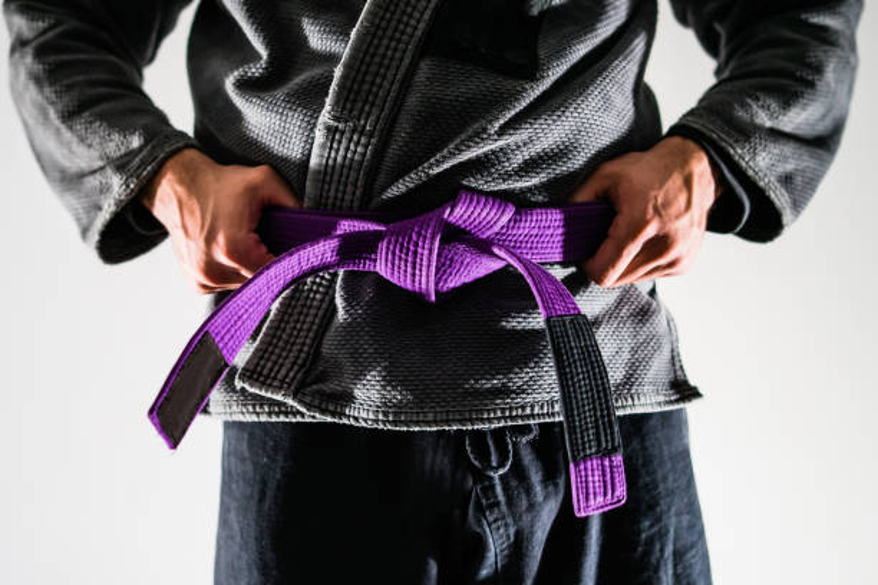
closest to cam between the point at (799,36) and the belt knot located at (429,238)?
The belt knot located at (429,238).
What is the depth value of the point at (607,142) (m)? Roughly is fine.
0.77 meters.
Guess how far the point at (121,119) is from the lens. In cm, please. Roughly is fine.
78 centimeters.
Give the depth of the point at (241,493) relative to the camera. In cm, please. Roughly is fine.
76 centimeters.
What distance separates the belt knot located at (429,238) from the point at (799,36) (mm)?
426 millimeters.
